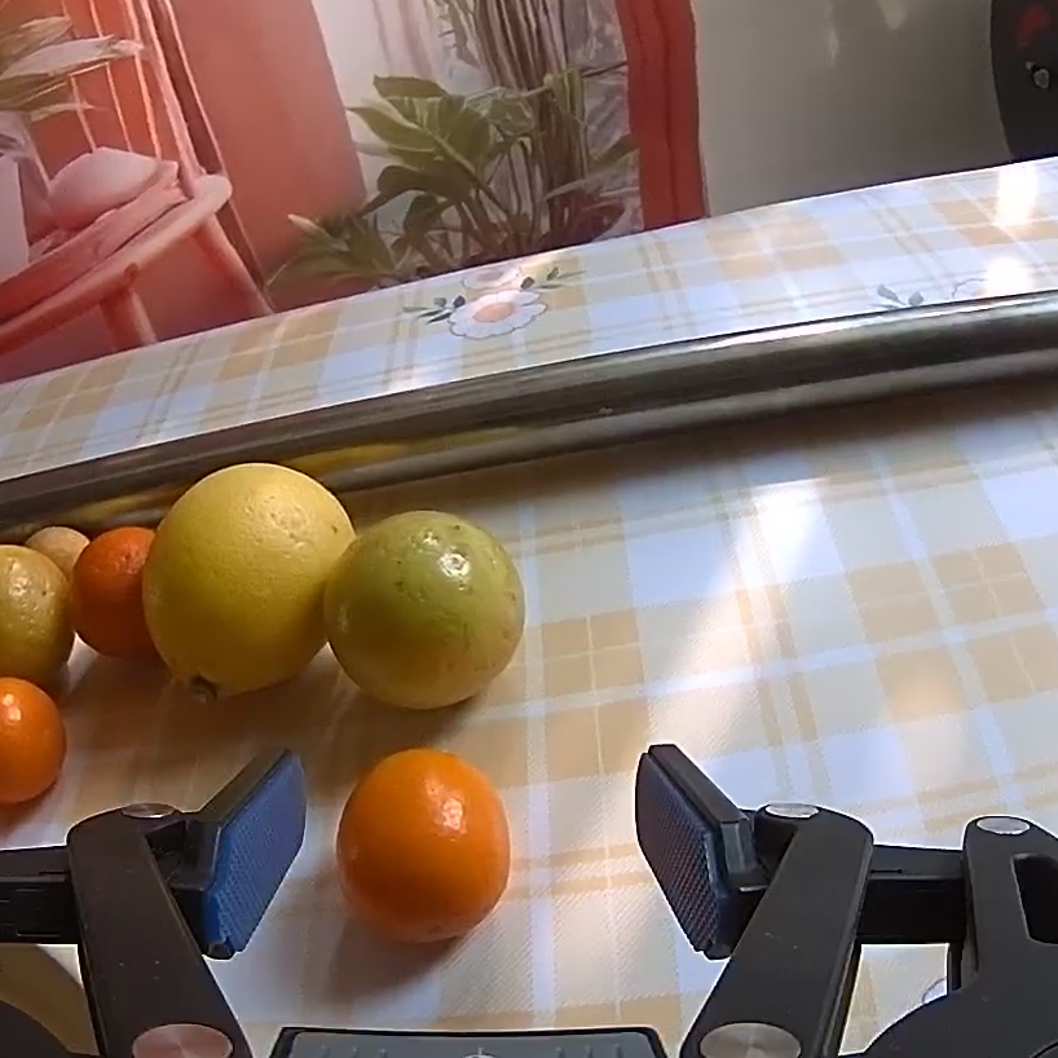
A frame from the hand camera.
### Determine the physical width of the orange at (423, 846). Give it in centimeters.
3.5 cm

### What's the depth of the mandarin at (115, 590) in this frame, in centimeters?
25.6 cm

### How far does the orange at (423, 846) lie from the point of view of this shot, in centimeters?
18.0 cm

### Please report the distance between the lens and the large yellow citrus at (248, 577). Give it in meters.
0.228 m

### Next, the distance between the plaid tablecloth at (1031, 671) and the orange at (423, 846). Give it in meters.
0.146 m

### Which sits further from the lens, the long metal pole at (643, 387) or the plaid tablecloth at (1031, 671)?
the long metal pole

